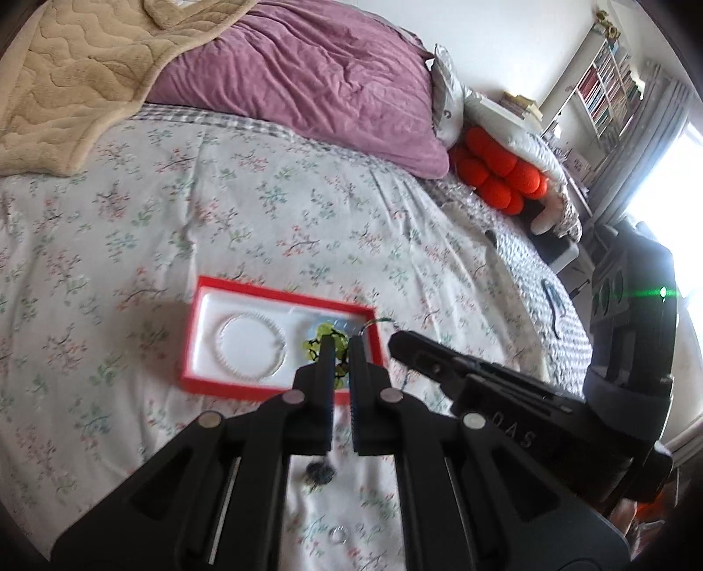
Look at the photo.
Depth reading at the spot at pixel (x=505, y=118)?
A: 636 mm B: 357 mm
A: 636 mm
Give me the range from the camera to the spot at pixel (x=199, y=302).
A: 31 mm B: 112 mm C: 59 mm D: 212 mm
D: 212 mm
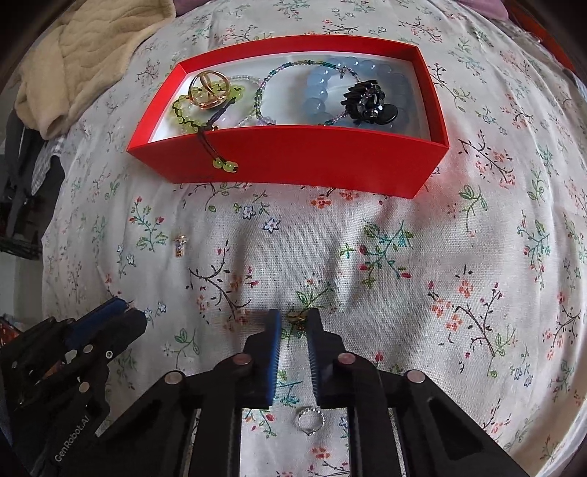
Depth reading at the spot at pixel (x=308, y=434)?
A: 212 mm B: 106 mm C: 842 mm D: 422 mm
B: 106 mm
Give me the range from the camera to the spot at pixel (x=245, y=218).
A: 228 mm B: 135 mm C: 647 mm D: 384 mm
B: 135 mm
